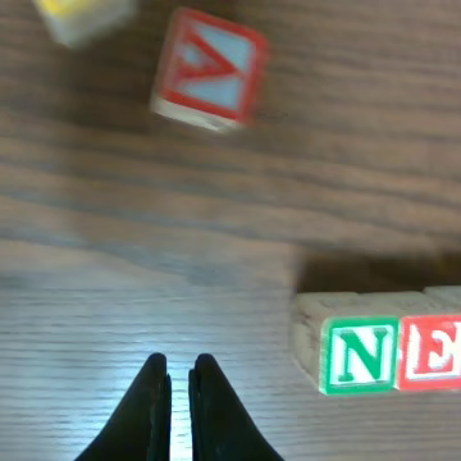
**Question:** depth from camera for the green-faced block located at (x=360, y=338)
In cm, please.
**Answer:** about 15.1 cm

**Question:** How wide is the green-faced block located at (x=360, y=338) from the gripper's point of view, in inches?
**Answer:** about 1.2 in

